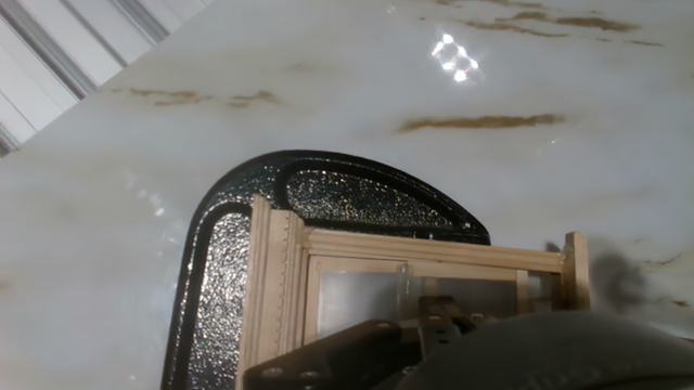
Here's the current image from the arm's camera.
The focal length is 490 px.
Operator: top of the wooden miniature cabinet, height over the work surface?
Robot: Its top is 3.9 centimetres up.
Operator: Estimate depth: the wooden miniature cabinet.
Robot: Around 20.7 centimetres.
